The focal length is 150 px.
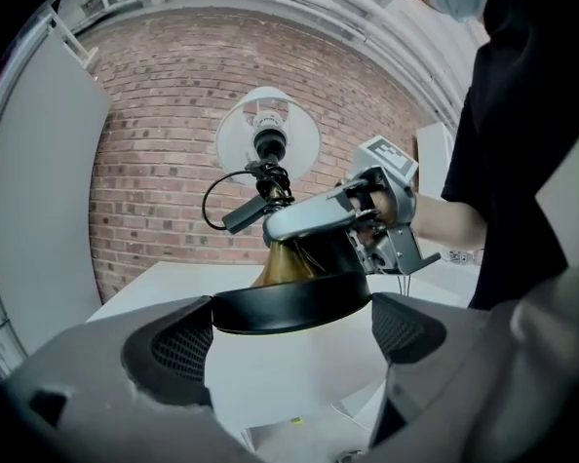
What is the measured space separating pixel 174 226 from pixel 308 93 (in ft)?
3.240

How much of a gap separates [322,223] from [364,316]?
0.402 meters

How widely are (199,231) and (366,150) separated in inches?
26.51

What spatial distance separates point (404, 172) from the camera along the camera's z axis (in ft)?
0.395

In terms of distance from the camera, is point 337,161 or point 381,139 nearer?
point 381,139

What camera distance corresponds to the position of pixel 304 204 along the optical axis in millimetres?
120

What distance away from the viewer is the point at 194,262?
606 millimetres

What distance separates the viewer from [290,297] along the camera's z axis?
6.4 centimetres

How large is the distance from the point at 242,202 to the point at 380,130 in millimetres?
1098

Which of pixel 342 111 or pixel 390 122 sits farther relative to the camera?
pixel 390 122

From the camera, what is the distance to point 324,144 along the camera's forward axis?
2.363ft

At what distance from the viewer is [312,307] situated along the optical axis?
6.2 cm

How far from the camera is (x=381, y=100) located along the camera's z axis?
32.20 inches

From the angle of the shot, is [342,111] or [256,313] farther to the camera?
[342,111]

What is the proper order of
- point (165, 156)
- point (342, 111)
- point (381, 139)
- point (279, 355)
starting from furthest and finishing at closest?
1. point (342, 111)
2. point (165, 156)
3. point (279, 355)
4. point (381, 139)

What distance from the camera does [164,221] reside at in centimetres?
53.9

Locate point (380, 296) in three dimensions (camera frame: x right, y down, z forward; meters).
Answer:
(0.052, 0.038, 0.072)

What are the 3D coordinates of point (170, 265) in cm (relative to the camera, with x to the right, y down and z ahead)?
(-51.9, 15.1, 53.7)

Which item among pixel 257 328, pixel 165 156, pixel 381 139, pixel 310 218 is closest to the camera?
pixel 257 328

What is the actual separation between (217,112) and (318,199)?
757 mm

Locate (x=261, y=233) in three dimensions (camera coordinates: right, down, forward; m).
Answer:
(-0.131, 0.009, 0.687)

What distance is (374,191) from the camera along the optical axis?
0.129 m

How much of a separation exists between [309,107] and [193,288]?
0.999m
